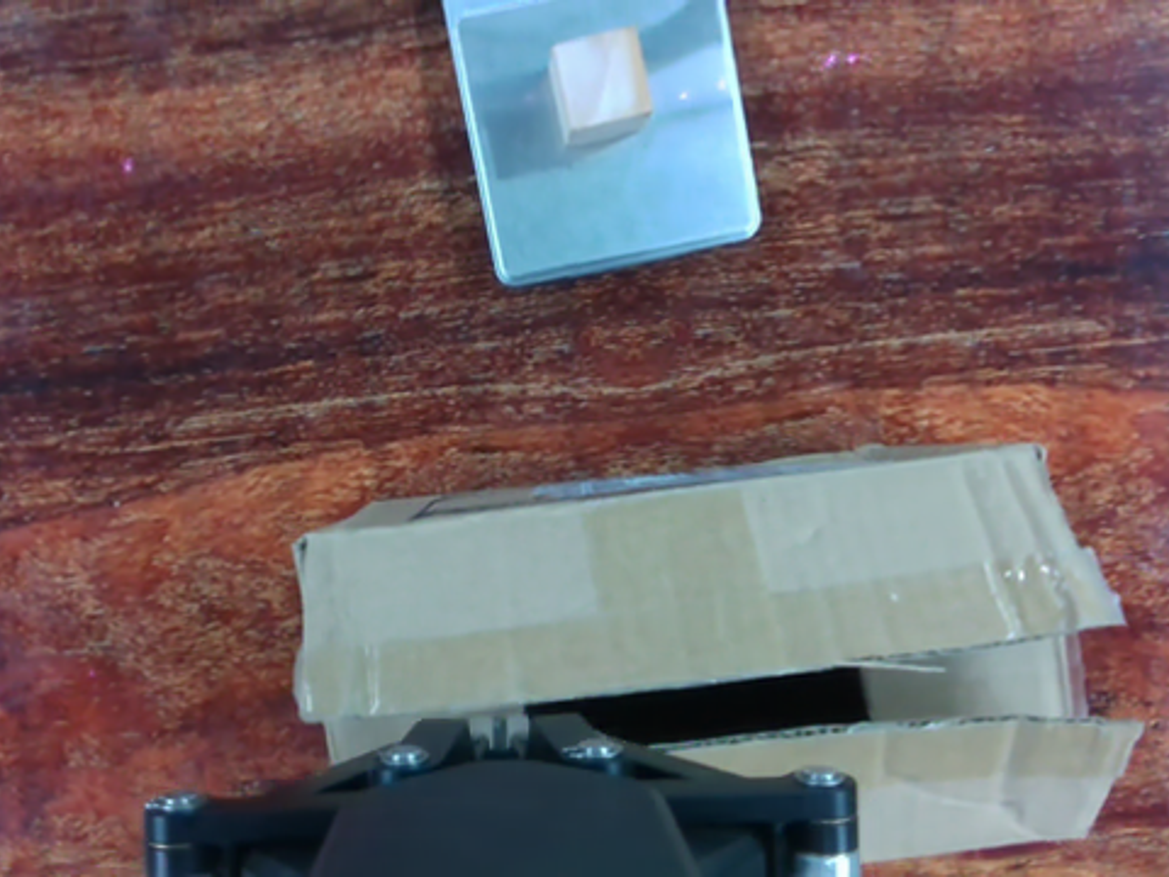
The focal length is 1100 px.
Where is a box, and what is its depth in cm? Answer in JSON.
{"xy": [817, 610], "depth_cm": 28.7}
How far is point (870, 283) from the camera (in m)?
0.445
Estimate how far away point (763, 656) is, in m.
0.282
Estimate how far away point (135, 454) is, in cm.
45.2
